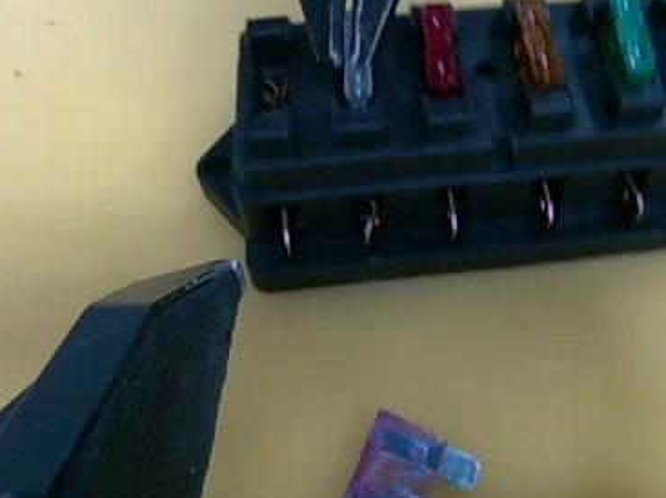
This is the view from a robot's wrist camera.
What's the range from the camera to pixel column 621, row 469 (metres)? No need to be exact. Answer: Its depth is about 0.11 metres.
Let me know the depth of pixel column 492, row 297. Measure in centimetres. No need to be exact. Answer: 13 centimetres or so.
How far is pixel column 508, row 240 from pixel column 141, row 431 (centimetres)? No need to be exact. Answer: I get 8 centimetres.
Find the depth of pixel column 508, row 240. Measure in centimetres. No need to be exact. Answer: Roughly 13 centimetres from the viewpoint.
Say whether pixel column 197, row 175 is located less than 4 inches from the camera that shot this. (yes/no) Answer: No
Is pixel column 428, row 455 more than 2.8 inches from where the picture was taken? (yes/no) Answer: Yes
